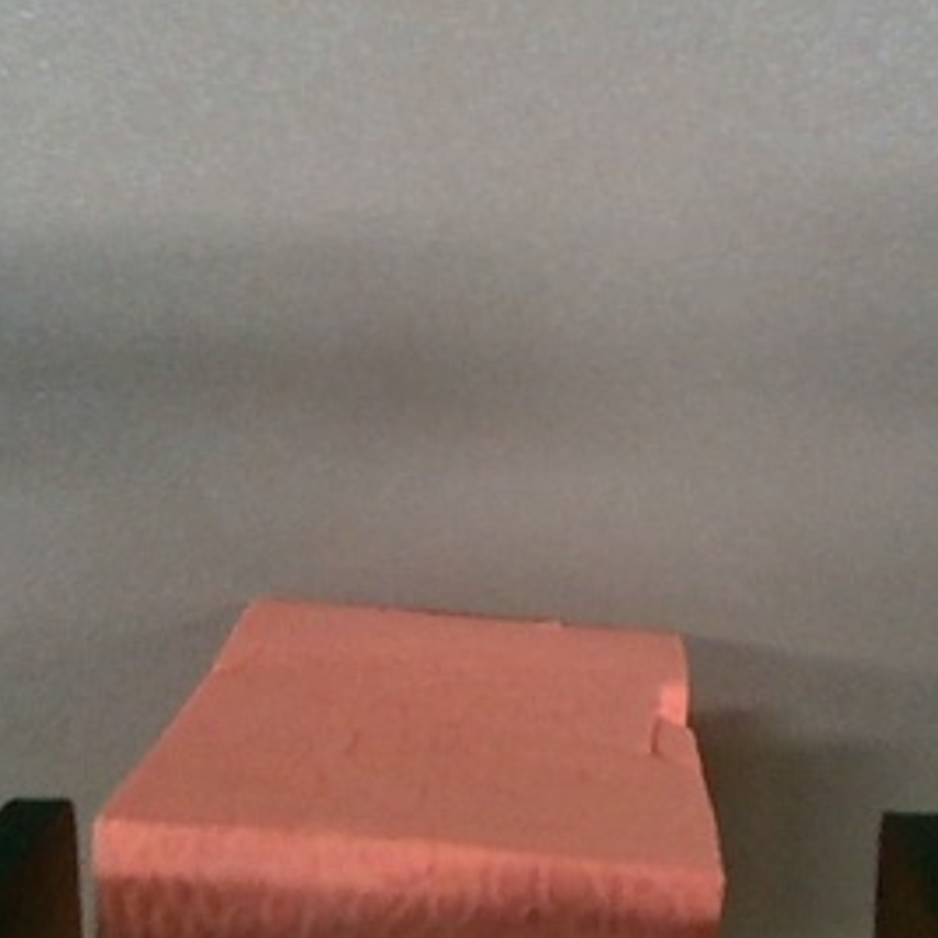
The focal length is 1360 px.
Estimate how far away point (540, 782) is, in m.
0.133
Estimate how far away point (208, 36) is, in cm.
16.9
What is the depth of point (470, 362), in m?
0.175
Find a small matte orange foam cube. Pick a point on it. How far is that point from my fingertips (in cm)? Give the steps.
Where the fingertips would meet: pixel (479, 888), depth ≈ 16.4 cm
Small matte orange foam cube: pixel (407, 876), depth ≈ 11.8 cm
Ahead = object depth - fingertip depth = 11.8 - 16.4 = -4.6 cm
Right of the fingertips ≈ -0.3 cm
Down from the fingertips ≈ -1.8 cm
Straight-line distance = √(ahead² + right² + down²) = √((-4.6)² + (-0.3)² + (-1.8)²) = 4.9 cm
